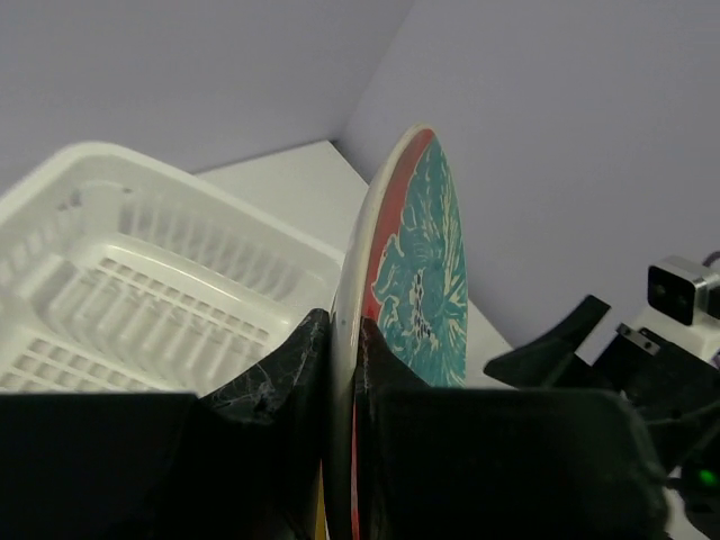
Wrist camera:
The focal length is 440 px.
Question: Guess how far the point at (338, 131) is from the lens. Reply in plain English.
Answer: That's 86.3 cm.

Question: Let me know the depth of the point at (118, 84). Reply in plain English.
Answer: Its depth is about 45.9 cm.

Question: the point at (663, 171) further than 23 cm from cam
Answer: yes

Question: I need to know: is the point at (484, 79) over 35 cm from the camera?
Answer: yes

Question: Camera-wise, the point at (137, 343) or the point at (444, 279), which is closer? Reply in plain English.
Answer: The point at (444, 279) is nearer.

